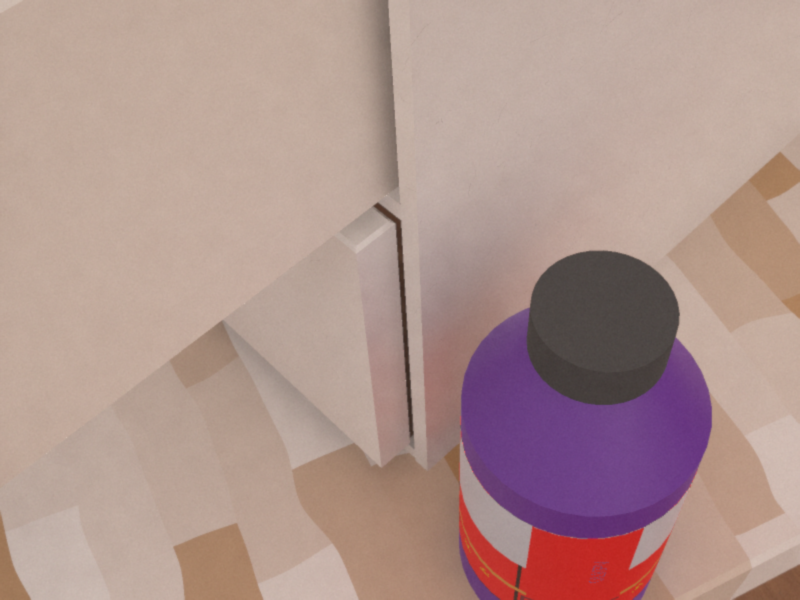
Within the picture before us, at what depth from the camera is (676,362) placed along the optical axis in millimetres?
234

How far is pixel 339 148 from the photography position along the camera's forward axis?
0.699ft

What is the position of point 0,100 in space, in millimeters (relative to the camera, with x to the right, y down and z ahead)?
(-55, -27, 148)

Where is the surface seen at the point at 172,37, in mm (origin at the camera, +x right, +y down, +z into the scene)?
(-35, -40, 164)

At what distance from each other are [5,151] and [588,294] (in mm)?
117

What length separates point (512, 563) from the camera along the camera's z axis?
268mm

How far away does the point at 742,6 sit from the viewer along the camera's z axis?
29.2cm

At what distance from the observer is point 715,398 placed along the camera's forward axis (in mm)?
344

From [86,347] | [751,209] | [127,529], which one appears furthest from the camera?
[751,209]

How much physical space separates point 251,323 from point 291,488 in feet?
0.17

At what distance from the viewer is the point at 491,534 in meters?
0.27

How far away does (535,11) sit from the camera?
0.708ft

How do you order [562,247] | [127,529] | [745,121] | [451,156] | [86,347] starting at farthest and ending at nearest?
1. [745,121]
2. [127,529]
3. [562,247]
4. [451,156]
5. [86,347]

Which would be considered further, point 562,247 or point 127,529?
point 127,529

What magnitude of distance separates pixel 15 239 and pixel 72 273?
0.050ft

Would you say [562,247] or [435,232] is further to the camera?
[562,247]

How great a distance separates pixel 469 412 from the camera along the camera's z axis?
0.805 feet

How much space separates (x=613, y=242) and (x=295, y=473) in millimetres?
122

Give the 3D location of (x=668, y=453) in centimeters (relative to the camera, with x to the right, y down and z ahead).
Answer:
(5.8, 3.3, 23.1)

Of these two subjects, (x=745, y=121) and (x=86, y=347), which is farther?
(x=745, y=121)

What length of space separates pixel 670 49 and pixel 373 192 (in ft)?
0.31

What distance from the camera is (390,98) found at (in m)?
0.22

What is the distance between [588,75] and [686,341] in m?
0.14
